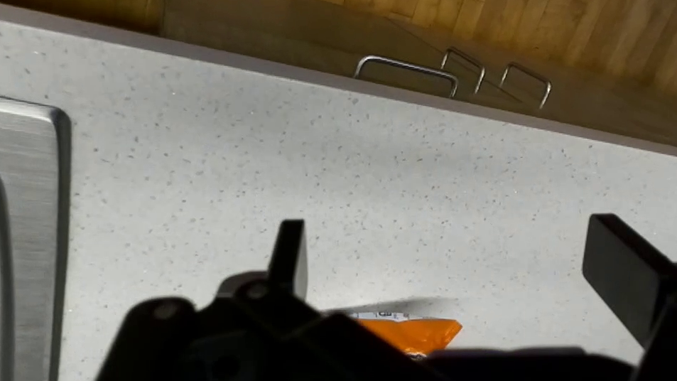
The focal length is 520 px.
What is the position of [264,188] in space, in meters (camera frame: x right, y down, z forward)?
(-0.051, -0.002, 0.359)

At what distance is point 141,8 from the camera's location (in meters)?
1.05

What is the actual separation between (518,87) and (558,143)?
0.37m

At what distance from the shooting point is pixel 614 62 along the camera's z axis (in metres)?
1.45

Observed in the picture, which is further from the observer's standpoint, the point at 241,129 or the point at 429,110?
the point at 429,110

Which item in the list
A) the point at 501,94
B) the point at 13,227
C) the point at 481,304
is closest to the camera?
the point at 13,227

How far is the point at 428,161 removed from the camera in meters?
0.39

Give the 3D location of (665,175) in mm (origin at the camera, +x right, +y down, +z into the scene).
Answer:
(299, -14, 472)

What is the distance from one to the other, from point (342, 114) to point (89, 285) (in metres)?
0.21

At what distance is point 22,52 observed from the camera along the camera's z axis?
278 millimetres

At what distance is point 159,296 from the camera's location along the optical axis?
0.38m

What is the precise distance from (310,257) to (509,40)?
3.676 feet

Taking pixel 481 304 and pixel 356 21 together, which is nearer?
pixel 481 304

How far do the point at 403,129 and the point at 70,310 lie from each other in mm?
264

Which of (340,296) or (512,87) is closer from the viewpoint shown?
(340,296)

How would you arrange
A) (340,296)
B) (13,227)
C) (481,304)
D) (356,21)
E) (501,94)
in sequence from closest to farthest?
(13,227) → (340,296) → (481,304) → (501,94) → (356,21)

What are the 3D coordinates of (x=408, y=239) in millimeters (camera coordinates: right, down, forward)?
(56, 39, 420)

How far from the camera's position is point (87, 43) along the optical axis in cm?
28.4

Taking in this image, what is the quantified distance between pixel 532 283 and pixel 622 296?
372mm

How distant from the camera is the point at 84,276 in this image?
0.35m

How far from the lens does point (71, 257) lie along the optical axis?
346 mm

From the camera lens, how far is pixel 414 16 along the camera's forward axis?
1.22 m

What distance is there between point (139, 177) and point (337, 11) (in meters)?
0.72
